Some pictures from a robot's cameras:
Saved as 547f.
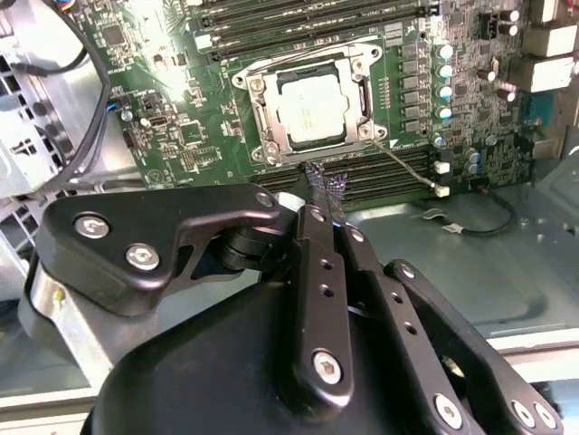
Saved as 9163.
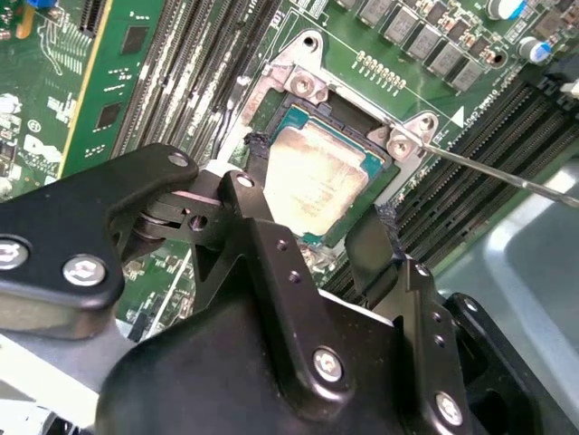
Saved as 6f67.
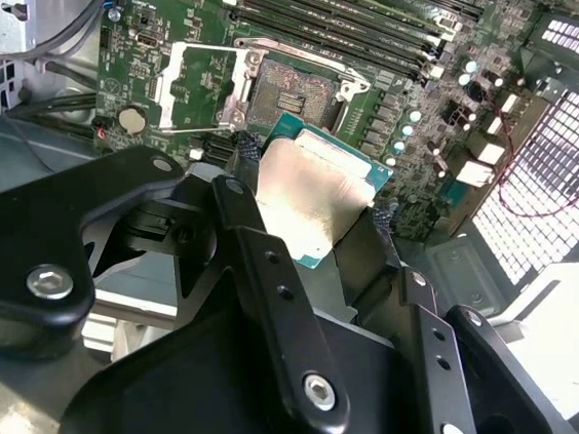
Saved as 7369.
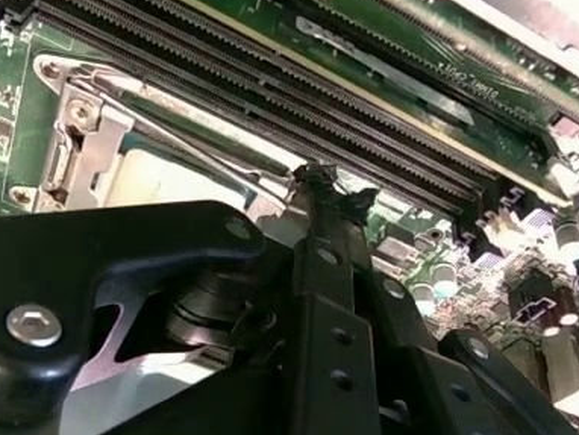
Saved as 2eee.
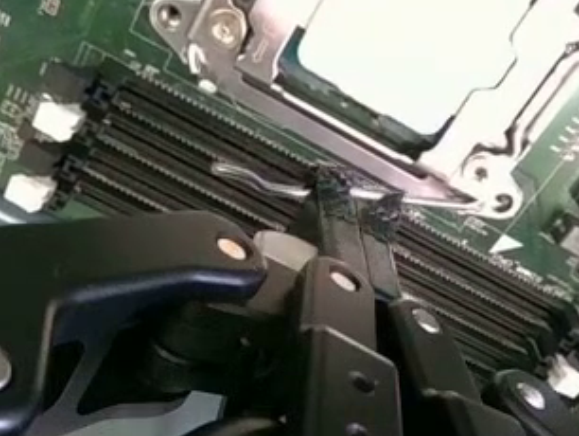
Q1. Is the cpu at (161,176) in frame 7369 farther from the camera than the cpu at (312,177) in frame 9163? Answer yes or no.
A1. Yes

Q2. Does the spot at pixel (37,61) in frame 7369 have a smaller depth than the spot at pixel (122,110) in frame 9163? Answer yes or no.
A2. No

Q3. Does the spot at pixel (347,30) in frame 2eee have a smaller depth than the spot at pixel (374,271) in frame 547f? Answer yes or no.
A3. No

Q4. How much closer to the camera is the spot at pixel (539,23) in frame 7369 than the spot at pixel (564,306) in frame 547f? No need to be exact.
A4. 11 cm

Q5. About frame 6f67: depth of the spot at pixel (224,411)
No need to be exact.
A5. 6 cm

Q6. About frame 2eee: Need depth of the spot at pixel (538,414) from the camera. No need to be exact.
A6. 11 cm

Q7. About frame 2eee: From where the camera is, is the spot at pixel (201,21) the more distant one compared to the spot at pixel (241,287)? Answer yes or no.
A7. Yes

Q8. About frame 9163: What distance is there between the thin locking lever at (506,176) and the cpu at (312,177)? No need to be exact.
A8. 7 cm

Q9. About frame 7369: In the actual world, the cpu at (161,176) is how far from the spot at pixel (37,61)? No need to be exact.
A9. 5 cm

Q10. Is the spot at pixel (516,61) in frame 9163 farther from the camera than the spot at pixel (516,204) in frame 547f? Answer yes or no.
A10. No

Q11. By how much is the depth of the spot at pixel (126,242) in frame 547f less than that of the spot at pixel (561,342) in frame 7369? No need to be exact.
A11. 14 cm

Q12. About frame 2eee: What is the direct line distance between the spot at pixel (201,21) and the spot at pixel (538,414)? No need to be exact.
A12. 11 cm

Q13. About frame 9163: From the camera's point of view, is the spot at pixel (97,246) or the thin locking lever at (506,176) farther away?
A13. The thin locking lever at (506,176)

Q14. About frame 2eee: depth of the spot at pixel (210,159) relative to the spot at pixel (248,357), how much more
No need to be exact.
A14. 8 cm

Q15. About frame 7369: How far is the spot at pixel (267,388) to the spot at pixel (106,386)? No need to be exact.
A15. 18 cm

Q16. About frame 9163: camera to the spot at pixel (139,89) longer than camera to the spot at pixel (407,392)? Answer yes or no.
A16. Yes

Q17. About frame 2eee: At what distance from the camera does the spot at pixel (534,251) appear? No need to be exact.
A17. 20 cm

